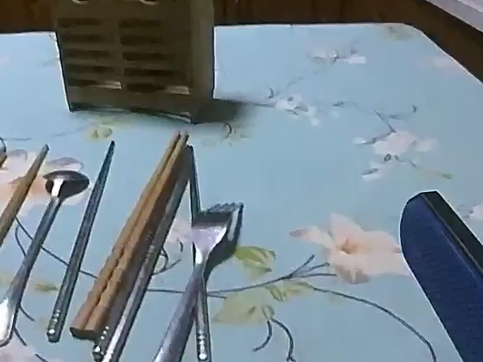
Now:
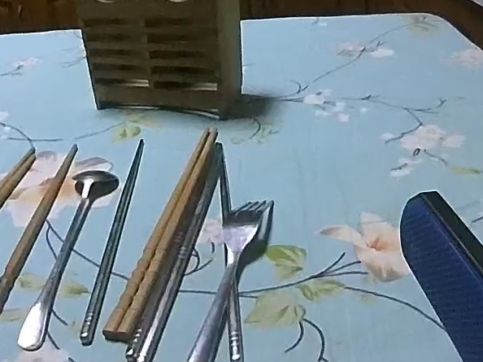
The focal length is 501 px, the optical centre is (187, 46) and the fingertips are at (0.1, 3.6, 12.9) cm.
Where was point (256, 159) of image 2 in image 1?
[226, 162]
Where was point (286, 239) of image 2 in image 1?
[255, 240]
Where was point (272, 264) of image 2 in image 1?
[241, 265]
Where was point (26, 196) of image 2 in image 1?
out of view
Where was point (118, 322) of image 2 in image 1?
[85, 320]
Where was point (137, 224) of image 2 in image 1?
[107, 222]
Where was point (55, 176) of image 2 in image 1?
[26, 174]
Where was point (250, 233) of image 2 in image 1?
[219, 234]
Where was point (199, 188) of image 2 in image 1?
[169, 189]
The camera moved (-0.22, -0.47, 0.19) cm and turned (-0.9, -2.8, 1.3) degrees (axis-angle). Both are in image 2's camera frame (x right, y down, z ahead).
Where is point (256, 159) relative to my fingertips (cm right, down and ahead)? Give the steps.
Same point in image 1: (226, 162)
Lens distortion: small
Corrected for the turn = (226, 162) rotated by (0.9, 2.8, -1.3) degrees = (253, 153)
Disparity in y = 153 - 159 = -6 px, too small to triangulate
Depth ≈ 36.5 cm
Right of the camera ≈ 5.2 cm
Down from the camera ≈ 8.5 cm
Offset = (right, down, depth) - fingertips = (5.2, 8.5, 36.5) - (0.1, 3.6, 12.9) = (5.1, 4.9, 23.6) cm
Would the fingertips close on that exact spot? no
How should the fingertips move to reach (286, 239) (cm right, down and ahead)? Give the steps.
Same point in image 1: (255, 240)
Lens distortion: too large to triangulate
Depth ≈ 27.3 cm
Right of the camera ≈ 5.8 cm
Down from the camera ≈ 11.3 cm
Offset = (right, down, depth) - fingertips = (5.8, 11.3, 27.3) - (0.1, 3.6, 12.9) = (5.7, 7.7, 14.4) cm
Would the fingertips close on that exact spot? no
